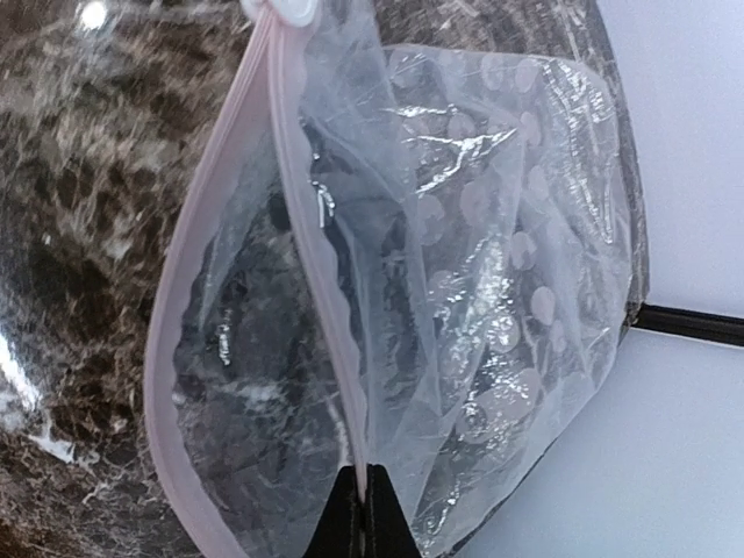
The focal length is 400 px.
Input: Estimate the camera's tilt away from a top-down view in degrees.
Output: 36
